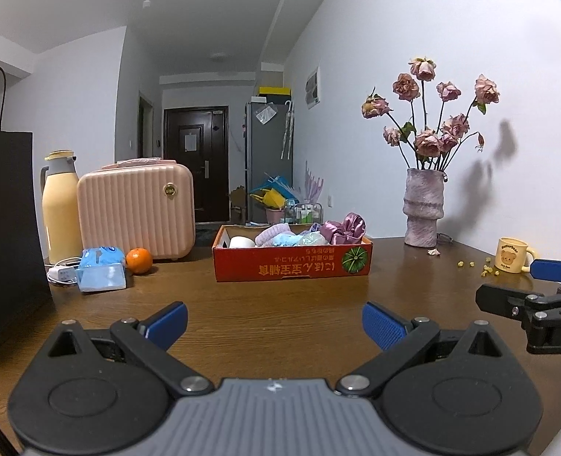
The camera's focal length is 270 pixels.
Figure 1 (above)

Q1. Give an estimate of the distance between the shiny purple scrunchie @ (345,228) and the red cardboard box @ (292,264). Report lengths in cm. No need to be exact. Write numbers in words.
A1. sixteen centimetres

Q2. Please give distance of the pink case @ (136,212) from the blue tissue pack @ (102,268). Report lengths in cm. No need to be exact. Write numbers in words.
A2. eighteen centimetres

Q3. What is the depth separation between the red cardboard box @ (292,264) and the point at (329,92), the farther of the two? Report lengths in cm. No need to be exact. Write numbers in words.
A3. one hundred forty-five centimetres

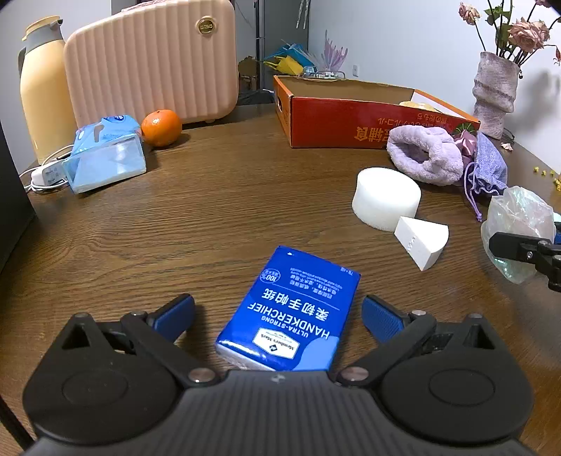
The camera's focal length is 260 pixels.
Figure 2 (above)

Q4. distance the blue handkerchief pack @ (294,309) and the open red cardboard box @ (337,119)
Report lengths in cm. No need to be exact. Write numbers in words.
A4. twenty-six centimetres

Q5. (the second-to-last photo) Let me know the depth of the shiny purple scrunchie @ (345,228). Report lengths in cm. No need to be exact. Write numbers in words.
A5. sixty-one centimetres

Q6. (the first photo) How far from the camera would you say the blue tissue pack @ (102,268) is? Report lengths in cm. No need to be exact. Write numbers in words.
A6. forty-four centimetres

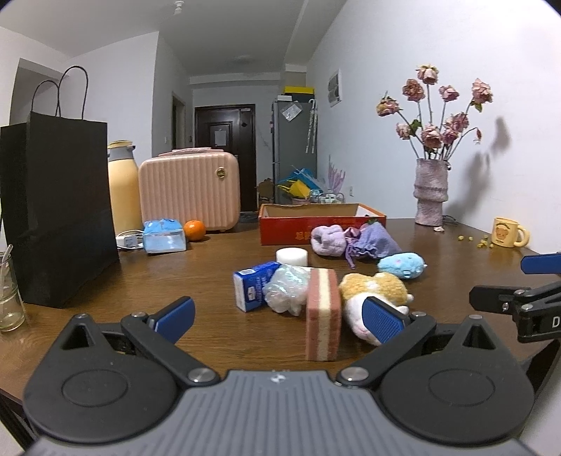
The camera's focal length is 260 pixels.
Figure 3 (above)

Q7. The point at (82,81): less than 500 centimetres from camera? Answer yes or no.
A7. yes

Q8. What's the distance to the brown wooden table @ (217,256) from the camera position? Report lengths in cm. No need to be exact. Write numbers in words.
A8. fifty-seven centimetres

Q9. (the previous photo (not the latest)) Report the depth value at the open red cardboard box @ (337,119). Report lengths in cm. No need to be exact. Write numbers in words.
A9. thirty centimetres

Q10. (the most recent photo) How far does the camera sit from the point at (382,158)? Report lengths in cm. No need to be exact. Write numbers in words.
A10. one hundred fifty-nine centimetres

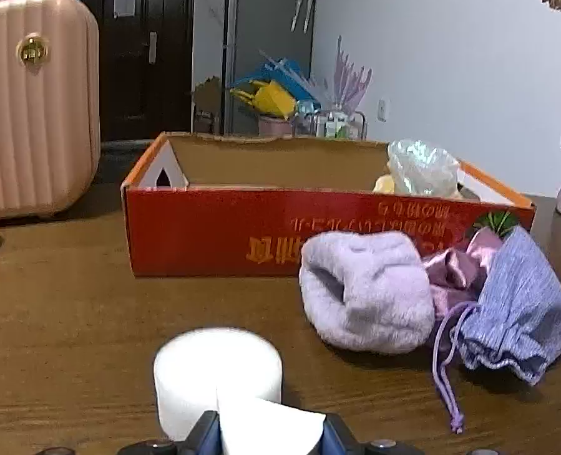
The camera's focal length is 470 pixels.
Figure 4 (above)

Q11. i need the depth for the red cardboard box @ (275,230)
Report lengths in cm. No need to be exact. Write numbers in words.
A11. thirty-three centimetres

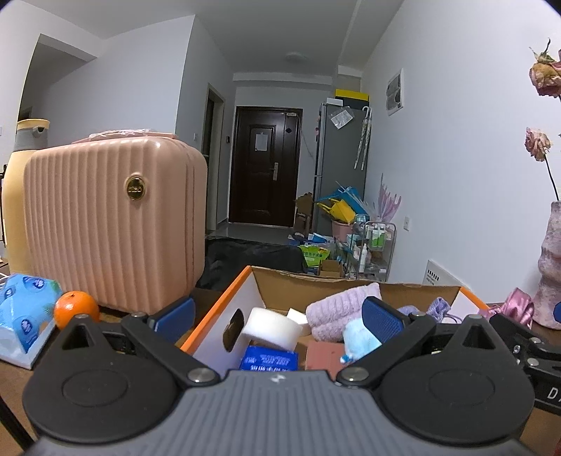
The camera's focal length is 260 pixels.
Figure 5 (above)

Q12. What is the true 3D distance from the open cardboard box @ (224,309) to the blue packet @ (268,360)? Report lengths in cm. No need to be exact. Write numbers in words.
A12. seven centimetres

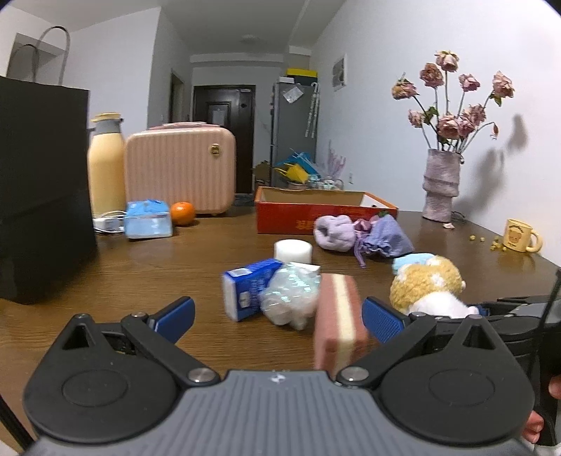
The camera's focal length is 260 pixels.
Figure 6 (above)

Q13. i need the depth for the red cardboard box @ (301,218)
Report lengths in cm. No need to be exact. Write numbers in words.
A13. fifty-six centimetres

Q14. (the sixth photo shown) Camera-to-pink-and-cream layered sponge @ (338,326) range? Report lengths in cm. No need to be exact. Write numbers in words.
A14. seventeen centimetres

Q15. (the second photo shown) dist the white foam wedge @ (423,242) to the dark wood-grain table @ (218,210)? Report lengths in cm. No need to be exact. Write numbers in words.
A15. seventeen centimetres

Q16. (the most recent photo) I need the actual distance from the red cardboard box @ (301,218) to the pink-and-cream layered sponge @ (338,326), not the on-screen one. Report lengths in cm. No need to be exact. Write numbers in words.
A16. forty centimetres

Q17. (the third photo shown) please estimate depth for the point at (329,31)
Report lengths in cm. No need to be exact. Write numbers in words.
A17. two hundred twenty-two centimetres

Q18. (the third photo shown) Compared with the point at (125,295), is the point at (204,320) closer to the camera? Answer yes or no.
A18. yes

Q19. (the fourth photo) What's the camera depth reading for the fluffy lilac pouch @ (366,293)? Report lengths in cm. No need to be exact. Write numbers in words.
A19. twenty-three centimetres

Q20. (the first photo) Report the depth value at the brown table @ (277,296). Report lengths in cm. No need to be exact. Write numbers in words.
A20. forty-seven centimetres

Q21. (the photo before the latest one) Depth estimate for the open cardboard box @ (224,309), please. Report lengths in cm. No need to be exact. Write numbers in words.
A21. twenty-five centimetres

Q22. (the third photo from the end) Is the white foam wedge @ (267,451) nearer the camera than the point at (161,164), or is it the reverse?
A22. the white foam wedge @ (267,451)

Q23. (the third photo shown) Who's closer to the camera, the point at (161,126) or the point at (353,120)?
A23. the point at (353,120)

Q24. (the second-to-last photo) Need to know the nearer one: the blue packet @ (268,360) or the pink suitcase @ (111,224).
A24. the blue packet

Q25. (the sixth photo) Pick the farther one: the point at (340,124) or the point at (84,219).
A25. the point at (340,124)

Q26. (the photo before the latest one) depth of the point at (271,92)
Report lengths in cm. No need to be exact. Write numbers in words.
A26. four hundred ten centimetres

